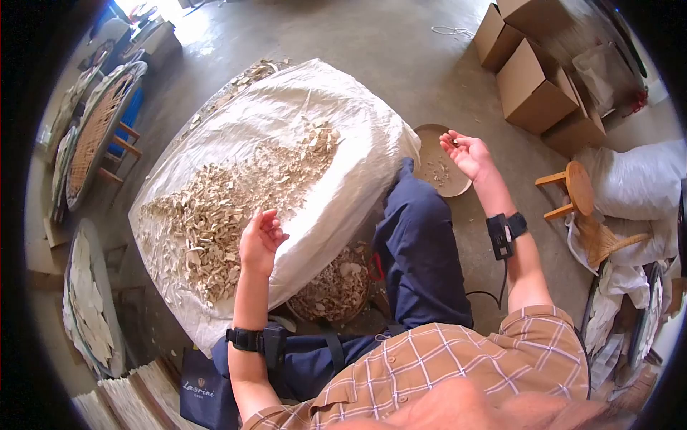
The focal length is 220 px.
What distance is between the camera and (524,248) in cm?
28.7

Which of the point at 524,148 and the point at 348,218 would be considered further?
the point at 524,148

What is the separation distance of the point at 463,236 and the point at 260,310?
0.737 m

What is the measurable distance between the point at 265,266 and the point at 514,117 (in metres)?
1.226

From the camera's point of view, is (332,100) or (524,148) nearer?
(332,100)

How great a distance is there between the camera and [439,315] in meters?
0.384

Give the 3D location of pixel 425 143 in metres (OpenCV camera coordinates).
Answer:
(0.257, -0.329, 0.784)

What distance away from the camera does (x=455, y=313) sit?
1.208 feet

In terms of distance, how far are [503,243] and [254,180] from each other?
1.719ft

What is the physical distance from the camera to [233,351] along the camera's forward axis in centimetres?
26.8

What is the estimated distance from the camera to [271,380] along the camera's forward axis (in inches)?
10.88

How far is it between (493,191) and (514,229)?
7.4 cm

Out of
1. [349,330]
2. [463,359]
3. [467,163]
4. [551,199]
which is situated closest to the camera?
[463,359]

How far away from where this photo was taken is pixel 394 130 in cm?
47.5

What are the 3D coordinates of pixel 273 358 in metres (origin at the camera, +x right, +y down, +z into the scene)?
(-0.135, 0.203, 0.282)

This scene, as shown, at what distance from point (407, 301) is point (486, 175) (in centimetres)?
28.4

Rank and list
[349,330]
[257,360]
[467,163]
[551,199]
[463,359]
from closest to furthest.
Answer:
1. [463,359]
2. [257,360]
3. [467,163]
4. [349,330]
5. [551,199]

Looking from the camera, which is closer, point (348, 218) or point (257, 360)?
point (257, 360)

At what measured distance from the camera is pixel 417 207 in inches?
13.56

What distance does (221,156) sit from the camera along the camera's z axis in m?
0.484

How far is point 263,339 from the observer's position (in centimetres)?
28.9

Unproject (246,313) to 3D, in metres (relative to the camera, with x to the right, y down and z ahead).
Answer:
(-0.176, 0.132, 0.292)

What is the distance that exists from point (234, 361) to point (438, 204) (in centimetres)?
42.1
